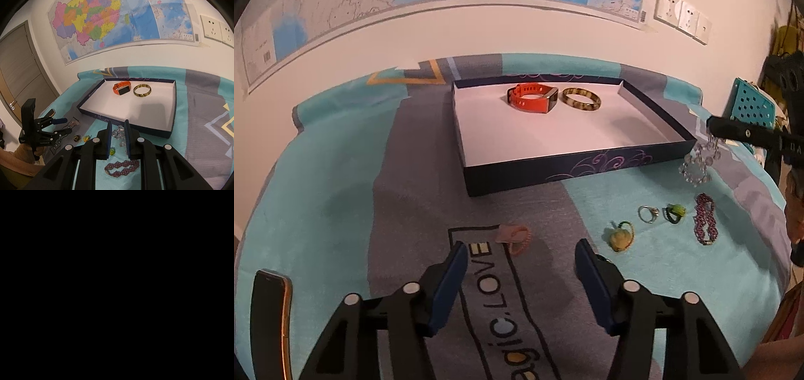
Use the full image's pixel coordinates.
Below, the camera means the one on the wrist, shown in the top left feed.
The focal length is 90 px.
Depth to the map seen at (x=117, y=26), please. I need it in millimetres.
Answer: 278
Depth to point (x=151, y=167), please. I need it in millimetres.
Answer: 43
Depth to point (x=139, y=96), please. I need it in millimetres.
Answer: 276
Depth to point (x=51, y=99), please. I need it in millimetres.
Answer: 1219
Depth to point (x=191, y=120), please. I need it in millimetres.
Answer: 161
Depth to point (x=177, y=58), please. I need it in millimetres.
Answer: 250
